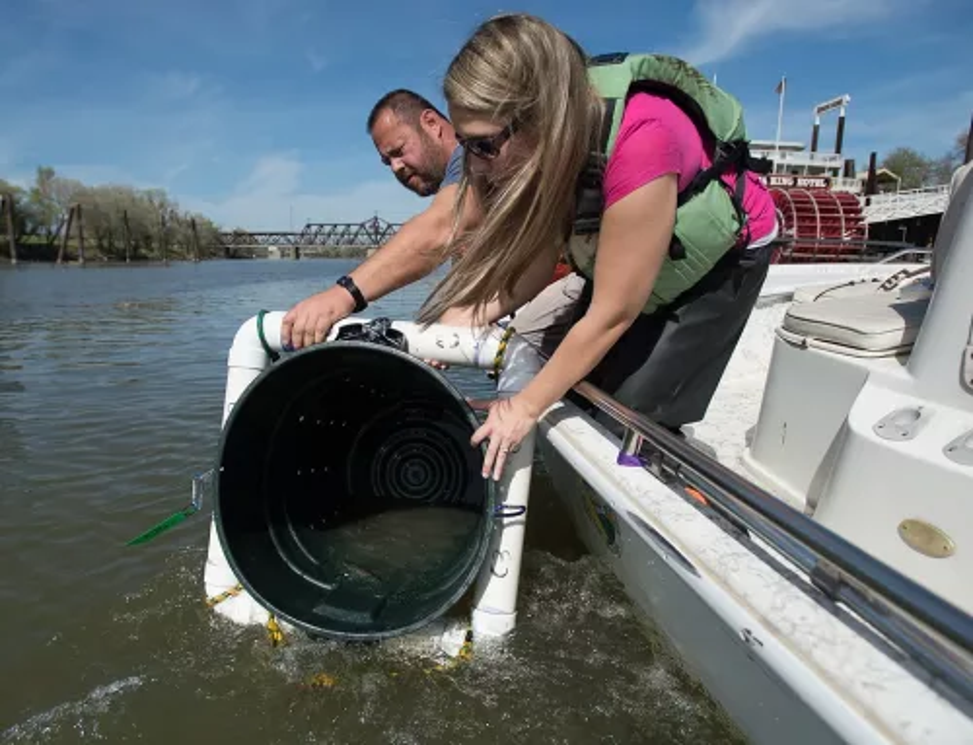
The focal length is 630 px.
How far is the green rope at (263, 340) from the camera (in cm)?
233.4
